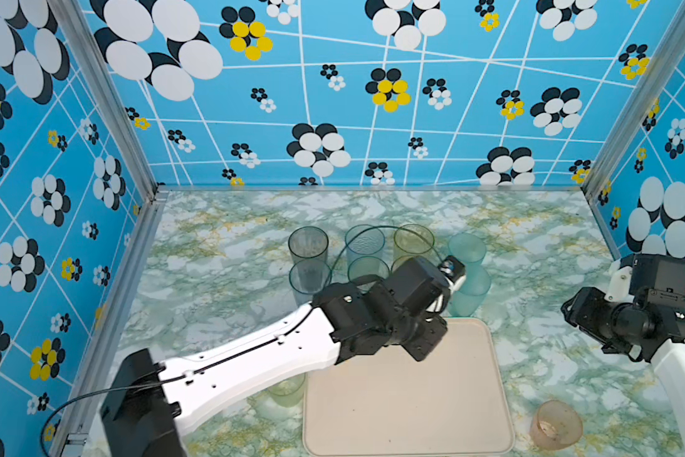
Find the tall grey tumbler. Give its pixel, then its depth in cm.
(316, 242), 96.8 cm
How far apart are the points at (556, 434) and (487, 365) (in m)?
0.163
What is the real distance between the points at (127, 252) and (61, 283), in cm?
26.1
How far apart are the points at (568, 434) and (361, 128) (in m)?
0.770
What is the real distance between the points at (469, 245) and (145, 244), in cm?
77.4
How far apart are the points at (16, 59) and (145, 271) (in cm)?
49.5
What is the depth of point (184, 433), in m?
0.441
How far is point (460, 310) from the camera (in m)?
0.961
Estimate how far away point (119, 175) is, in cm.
112.9
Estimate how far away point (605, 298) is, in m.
0.725
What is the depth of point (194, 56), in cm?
98.3
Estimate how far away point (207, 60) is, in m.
0.992
